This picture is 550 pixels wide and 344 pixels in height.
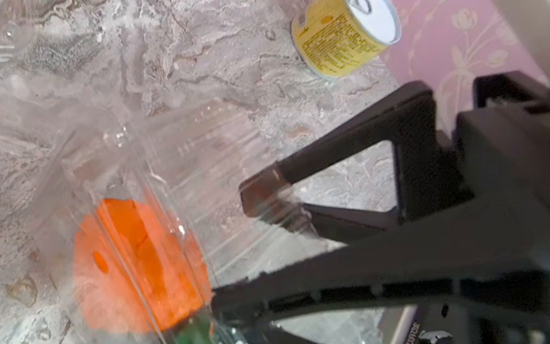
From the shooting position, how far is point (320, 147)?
17.8cm

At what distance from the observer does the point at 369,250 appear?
0.117m

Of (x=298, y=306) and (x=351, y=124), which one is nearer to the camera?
(x=298, y=306)

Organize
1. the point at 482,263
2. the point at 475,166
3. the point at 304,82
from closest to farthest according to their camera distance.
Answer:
the point at 482,263 < the point at 475,166 < the point at 304,82

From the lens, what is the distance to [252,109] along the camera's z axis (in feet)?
1.184

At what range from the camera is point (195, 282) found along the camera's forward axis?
18.0cm

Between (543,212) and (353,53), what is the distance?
1.072 feet

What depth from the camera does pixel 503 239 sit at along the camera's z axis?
104 millimetres

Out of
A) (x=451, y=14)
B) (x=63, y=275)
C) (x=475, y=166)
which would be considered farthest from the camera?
(x=451, y=14)

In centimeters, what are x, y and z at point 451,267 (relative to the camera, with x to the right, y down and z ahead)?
(3.4, 1.8, 10.4)

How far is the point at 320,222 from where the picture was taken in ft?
0.640

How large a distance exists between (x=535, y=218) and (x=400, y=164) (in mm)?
75

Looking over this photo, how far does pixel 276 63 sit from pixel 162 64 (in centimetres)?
12.6

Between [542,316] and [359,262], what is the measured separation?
33 millimetres

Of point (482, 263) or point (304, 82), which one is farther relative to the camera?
point (304, 82)

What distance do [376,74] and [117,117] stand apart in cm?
33.4

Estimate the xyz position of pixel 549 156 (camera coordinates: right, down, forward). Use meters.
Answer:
(0.062, -0.004, 0.126)

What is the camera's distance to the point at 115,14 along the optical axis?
0.290 m

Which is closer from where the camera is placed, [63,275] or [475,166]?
[475,166]

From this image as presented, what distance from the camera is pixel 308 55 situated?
42.7 cm

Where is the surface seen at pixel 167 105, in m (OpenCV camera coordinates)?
(-0.077, -0.044, 0.298)

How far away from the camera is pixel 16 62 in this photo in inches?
8.89

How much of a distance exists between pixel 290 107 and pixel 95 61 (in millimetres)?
184
